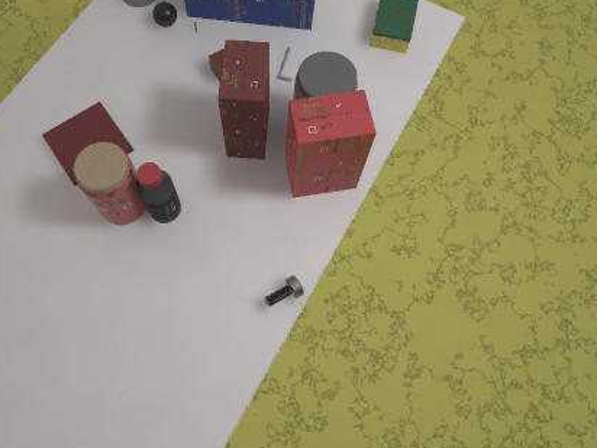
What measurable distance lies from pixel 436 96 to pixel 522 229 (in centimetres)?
47.9

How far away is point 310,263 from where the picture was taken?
2.469 ft

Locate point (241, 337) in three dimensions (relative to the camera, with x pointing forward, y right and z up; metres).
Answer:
(0.713, -0.075, -0.147)

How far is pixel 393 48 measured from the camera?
34.41 inches

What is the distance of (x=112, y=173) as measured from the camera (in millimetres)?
649

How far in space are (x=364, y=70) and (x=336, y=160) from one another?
0.806ft

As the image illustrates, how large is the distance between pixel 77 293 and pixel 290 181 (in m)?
0.33

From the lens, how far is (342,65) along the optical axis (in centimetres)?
70.9

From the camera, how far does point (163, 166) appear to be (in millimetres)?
791

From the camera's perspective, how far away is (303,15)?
85.7cm

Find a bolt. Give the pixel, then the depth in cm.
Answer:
(286, 292), 71.6 cm

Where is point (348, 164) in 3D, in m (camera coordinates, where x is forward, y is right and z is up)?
(0.712, 0.064, 0.078)

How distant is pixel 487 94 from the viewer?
5.679 ft

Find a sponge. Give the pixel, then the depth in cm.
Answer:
[394, 21], 85.9 cm

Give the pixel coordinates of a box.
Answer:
(328, 142)

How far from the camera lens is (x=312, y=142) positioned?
2.086ft
